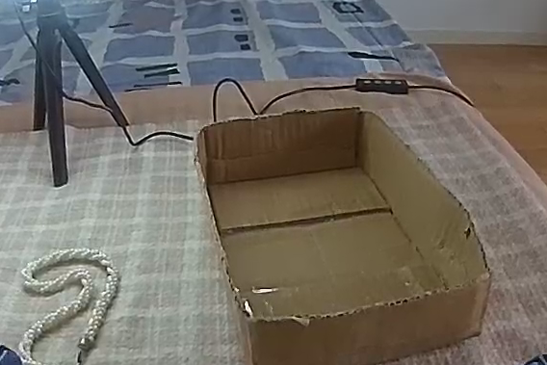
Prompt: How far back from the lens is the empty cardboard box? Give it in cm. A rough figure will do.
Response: 35 cm

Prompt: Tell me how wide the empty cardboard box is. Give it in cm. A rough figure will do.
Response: 19 cm

